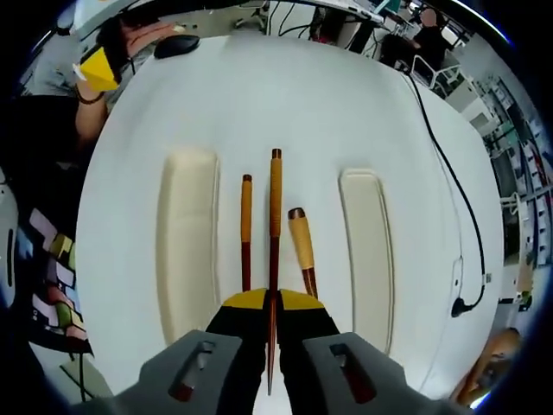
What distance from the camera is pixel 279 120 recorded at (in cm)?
19.0

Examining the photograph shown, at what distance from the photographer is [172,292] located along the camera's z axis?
0.137 metres

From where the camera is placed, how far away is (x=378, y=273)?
16.1cm

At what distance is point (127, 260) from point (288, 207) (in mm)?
176

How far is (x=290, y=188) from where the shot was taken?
17.3 cm

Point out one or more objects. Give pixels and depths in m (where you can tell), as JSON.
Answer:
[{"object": "matching cream tray", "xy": [367, 242], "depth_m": 0.167}, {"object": "thick tan wooden handle", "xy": [301, 246], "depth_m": 0.156}, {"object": "black cable", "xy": [464, 197]}, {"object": "long cream-coloured tray", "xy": [186, 233], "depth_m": 0.151}]

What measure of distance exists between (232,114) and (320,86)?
0.136 metres

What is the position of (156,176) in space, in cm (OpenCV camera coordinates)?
(-12.2, -3.2, 16.0)

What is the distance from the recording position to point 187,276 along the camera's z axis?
14.3 cm

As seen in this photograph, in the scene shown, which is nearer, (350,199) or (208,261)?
(208,261)

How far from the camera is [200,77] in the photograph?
0.653ft

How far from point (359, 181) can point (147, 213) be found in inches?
8.81

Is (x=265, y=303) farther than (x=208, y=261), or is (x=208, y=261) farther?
(x=208, y=261)

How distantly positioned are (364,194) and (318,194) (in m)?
0.054

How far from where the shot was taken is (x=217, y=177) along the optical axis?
0.167 metres

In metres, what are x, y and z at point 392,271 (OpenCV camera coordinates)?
(0.132, 0.072, 0.162)

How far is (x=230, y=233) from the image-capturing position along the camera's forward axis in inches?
6.18
